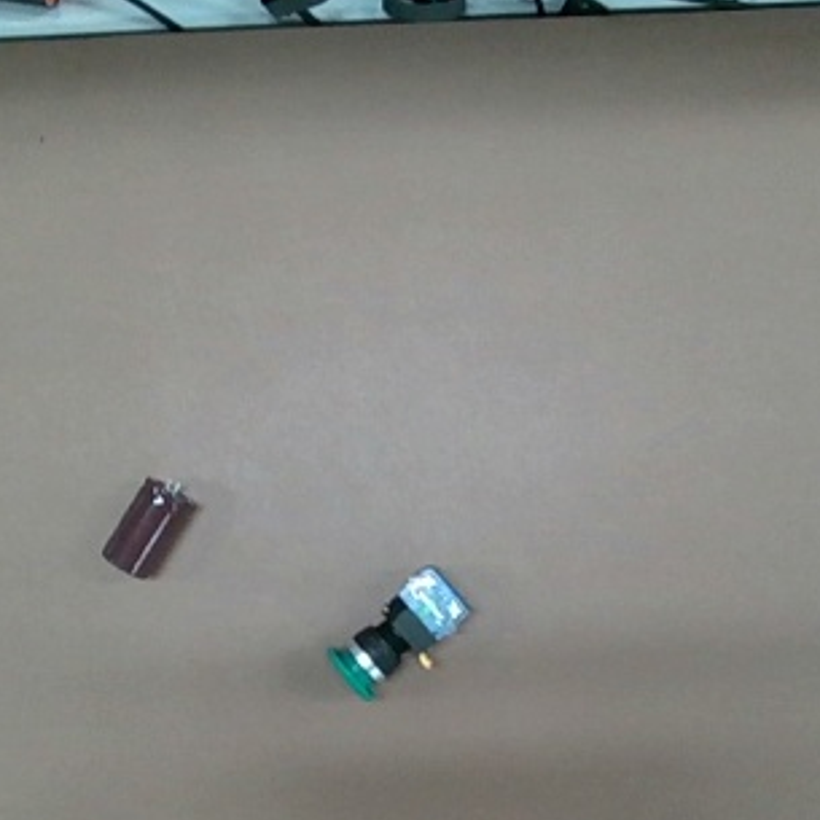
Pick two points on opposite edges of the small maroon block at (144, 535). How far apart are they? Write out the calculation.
Physical size: about 5.6 cm
Edge pixels: (121, 572), (176, 486)
Size in the image = sqrt((176 - 121)^2 + (572 - 486)^2) = 102 px
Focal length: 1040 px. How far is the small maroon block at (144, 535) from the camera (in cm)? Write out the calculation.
Distance = focal length * physical size / size in the image = 1040 * 5.6 / 102 = 57.1 cm
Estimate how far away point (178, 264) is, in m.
0.597
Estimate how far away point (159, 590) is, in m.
0.598
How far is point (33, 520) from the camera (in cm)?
60.1
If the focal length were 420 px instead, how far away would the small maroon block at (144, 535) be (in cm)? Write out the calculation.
Distance = focal length * physical size / size in the image = 420 * 5.6 / 102 = 23.1 cm
